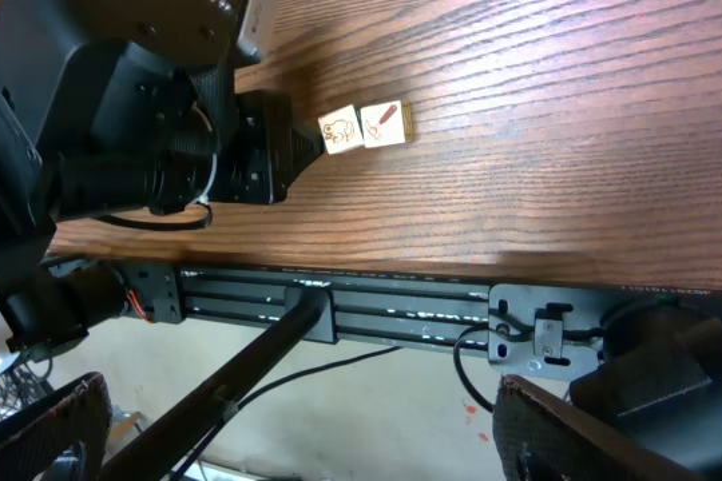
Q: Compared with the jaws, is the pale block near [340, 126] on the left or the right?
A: right
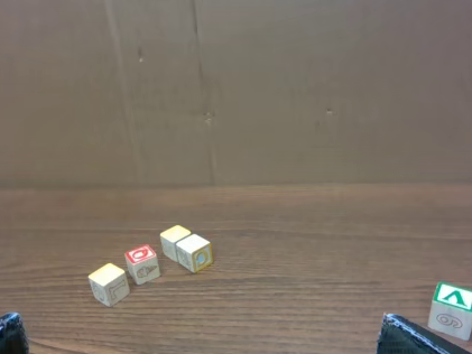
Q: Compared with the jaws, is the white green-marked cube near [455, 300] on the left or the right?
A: right
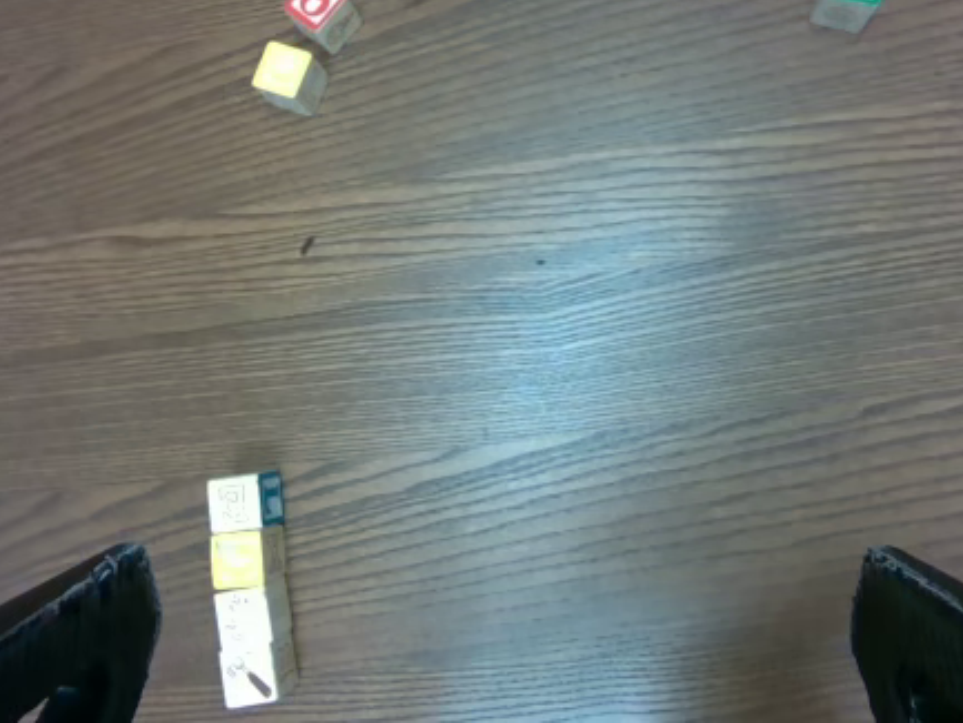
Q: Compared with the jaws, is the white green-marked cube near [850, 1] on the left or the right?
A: right
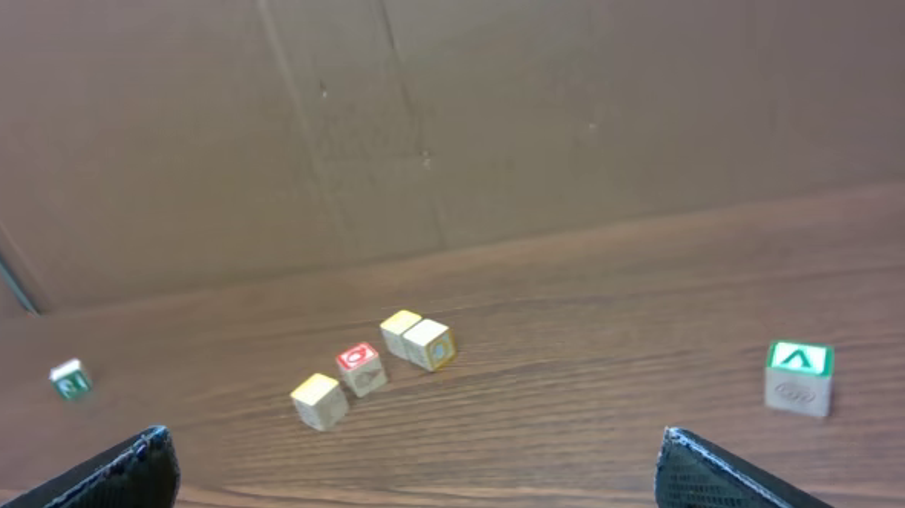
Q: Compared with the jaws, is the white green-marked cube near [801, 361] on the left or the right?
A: right
